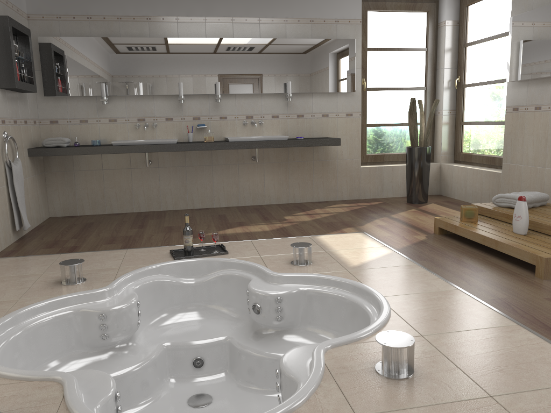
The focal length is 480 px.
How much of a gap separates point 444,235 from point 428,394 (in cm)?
251

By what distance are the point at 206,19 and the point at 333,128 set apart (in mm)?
1901

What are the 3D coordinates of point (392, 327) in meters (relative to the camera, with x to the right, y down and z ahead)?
(0.55, 0.57, 2.26)

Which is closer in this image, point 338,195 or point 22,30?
point 22,30

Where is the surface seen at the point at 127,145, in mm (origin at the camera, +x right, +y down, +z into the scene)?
(-1503, -619, 4839)

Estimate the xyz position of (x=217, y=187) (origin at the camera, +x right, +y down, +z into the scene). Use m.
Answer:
(-0.68, -0.22, 5.58)

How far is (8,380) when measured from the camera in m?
1.87

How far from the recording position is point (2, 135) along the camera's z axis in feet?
13.3

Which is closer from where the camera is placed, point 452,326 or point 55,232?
point 452,326

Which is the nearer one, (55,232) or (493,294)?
(493,294)

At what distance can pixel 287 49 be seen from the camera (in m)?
5.39

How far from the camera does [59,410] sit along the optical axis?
5.47 ft

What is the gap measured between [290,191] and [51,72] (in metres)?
2.89

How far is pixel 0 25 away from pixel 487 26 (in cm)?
485

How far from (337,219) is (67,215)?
2.99 meters

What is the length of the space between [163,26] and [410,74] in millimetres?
3050

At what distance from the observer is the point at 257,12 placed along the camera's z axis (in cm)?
535

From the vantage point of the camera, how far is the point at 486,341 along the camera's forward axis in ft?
6.87

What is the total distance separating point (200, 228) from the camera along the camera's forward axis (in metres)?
4.53

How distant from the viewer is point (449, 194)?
19.5 feet

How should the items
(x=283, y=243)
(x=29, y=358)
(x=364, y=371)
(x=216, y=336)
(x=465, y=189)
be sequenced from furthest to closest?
(x=465, y=189)
(x=283, y=243)
(x=216, y=336)
(x=29, y=358)
(x=364, y=371)

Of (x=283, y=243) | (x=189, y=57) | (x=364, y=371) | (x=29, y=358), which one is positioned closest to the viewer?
(x=364, y=371)

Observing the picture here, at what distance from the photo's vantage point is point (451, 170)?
5850 mm
